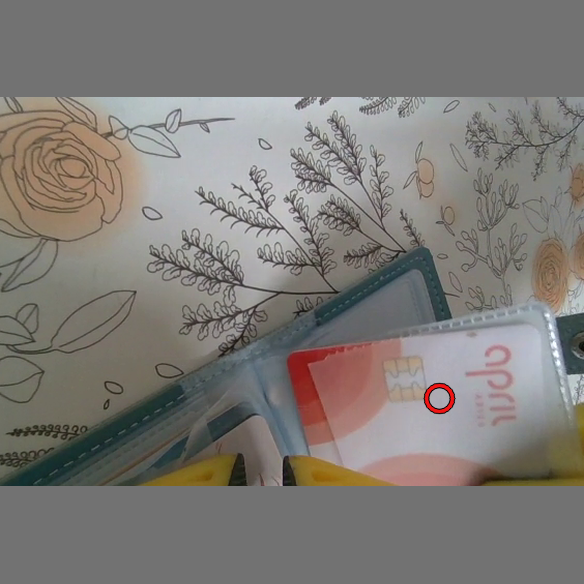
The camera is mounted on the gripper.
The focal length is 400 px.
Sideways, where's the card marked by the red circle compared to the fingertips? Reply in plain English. From here, 4.0 cm right.
